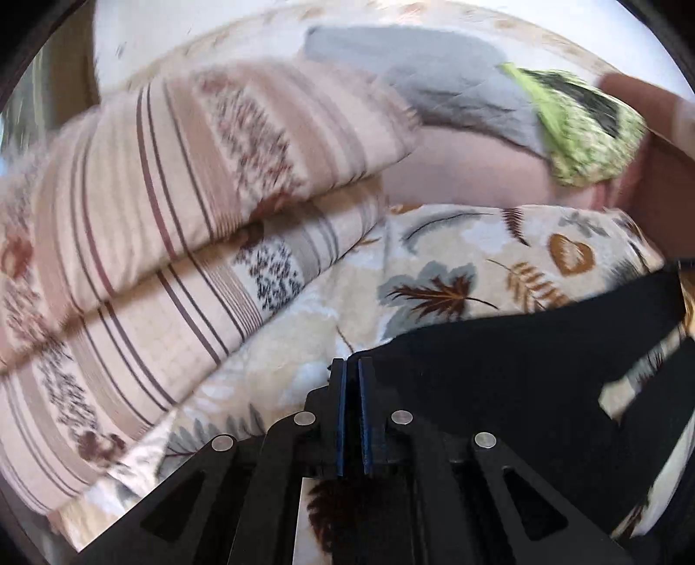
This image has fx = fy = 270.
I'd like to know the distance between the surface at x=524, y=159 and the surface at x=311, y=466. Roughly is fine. about 70 cm
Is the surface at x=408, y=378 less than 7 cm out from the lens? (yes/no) no
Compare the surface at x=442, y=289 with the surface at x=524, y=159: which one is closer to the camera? the surface at x=442, y=289
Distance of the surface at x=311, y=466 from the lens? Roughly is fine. about 6 cm
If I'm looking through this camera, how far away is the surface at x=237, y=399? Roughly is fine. about 23 cm
